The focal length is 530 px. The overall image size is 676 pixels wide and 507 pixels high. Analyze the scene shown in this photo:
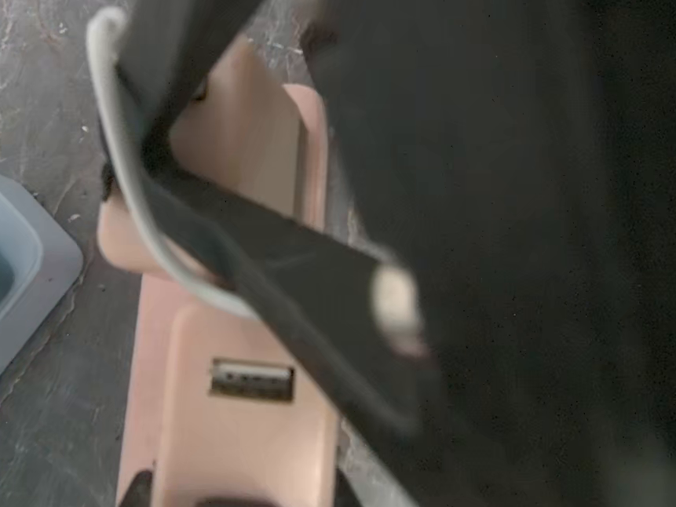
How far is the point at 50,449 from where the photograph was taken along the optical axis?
15.6cm

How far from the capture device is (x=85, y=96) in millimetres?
163

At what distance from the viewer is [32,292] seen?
136mm

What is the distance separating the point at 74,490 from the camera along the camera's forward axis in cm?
15.5

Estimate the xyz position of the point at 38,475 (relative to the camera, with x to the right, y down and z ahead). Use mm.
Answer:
(-92, 64, 156)

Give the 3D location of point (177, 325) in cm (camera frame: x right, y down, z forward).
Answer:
(-2.3, 1.0, 7.5)

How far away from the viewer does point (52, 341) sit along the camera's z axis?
0.16m

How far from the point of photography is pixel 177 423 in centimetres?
7.4

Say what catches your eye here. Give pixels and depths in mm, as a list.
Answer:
- pink power strip [221,434]: 74 mm

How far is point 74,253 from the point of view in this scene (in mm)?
152

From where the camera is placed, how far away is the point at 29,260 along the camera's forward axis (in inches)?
5.19

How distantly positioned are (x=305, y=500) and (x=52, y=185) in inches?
5.33

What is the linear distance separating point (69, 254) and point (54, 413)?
0.05 metres
